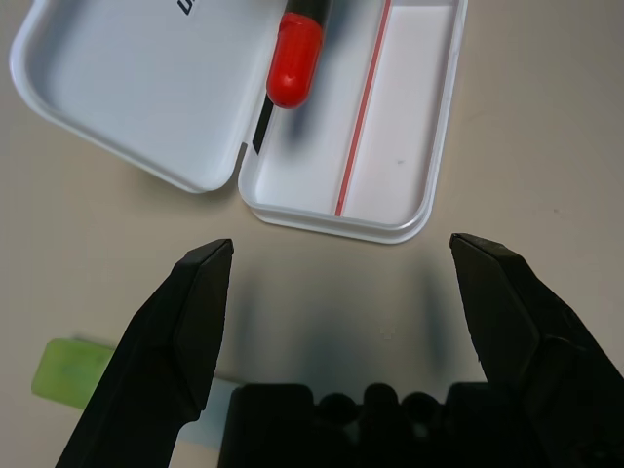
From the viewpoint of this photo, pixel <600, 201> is 15.6 cm away.
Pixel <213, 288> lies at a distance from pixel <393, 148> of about 11.1 cm.
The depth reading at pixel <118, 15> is 14.2 cm.
